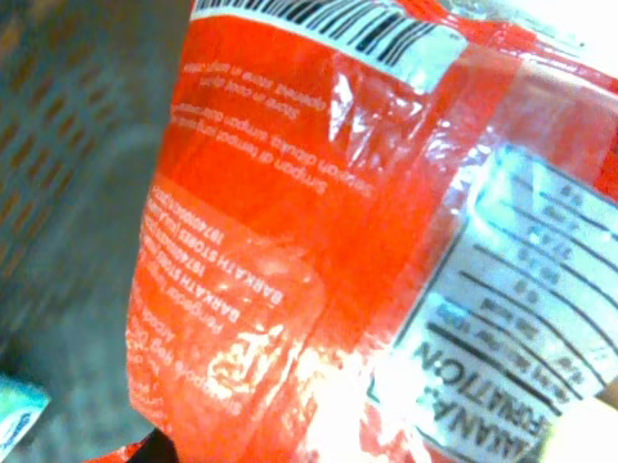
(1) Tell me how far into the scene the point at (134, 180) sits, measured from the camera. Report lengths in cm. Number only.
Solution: 34.8
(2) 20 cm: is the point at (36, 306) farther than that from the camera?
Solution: yep
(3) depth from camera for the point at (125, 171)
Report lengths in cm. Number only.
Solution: 34.7
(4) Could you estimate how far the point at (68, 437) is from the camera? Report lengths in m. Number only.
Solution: 0.316
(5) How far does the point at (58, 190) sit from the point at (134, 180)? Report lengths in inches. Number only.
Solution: 2.3
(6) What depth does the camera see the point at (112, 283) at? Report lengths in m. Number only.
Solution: 0.336
